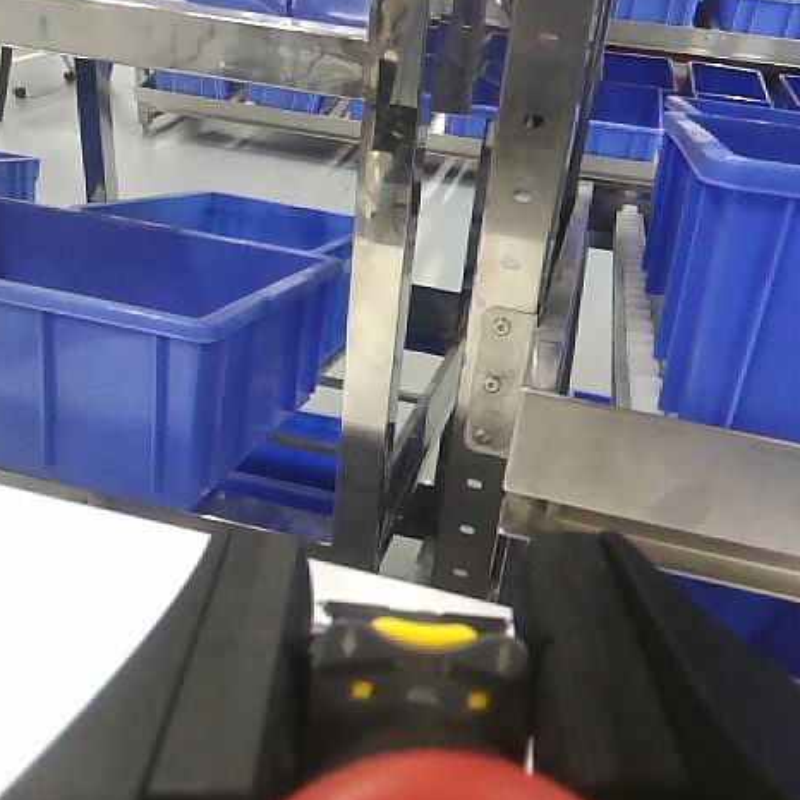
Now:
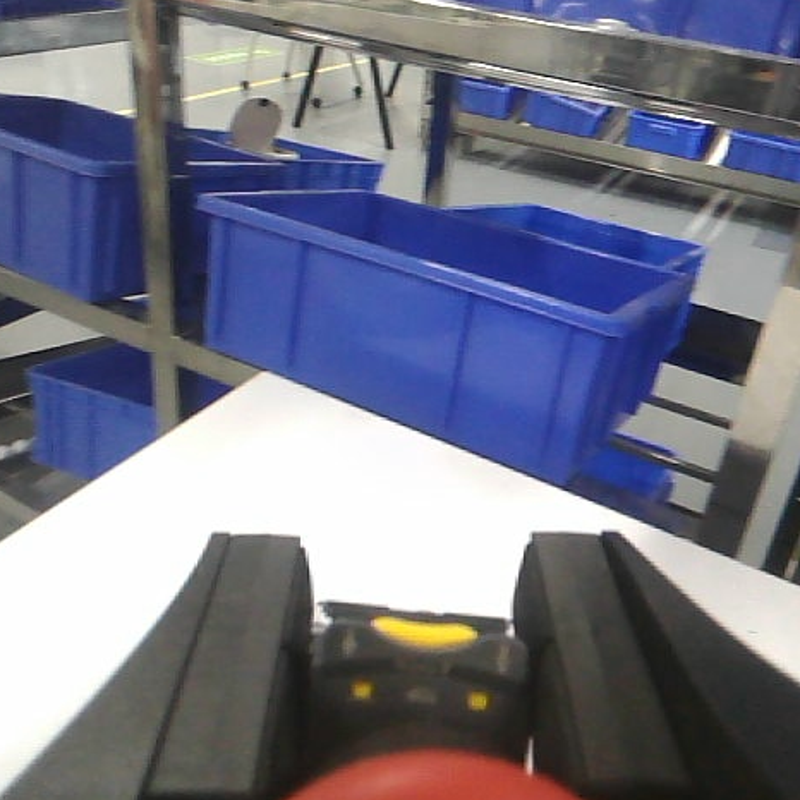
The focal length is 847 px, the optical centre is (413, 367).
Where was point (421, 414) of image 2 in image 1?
[21, 453]
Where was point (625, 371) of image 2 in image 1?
[257, 371]
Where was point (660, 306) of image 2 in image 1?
[281, 297]
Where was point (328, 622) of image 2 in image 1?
on the gripper
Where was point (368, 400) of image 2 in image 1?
out of view
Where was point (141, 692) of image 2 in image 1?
on the gripper
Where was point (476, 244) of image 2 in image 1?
[112, 244]
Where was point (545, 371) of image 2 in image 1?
[145, 387]
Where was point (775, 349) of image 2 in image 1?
[361, 337]
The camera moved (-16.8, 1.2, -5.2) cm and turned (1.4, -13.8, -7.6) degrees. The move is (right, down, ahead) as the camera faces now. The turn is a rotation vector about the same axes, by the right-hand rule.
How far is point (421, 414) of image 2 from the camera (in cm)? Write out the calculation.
Same point in image 1: (21, 453)
Lens distortion: small
With the camera's turn undone = (21, 453) rotated by (-1.4, 13.8, 7.6) degrees = (238, 431)
Disparity in x = 238 − 421 = -183 px
Pixels from centre = 238 − 413 = -175 px
Depth = (focal length × move right − pixels from centre × move ahead) ÷ disparity = (847 × (-16.8) − (-175) × (-5.2)) ÷ (-183) = (-14229.6 − 910) ÷ (-183) = -15139.6 ÷ (-183) = 82.7 cm
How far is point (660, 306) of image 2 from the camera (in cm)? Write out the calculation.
Same point in image 1: (281, 297)
Lens distortion: small
With the camera's turn undone = (281, 297) rotated by (-1.4, 13.8, 7.6) degrees = (495, 315)
Disparity in x = 495 − 660 = -165 px
Pixels from centre = 495 − 413 = 82 px
Depth = (focal length × move right − pixels from centre × move ahead) ÷ disparity = (847 × (-16.8) − 82 × (-5.2)) ÷ (-165) = (-14229.6 − (-426.4)) ÷ (-165) = -13803.2 ÷ (-165) = 83.7 cm
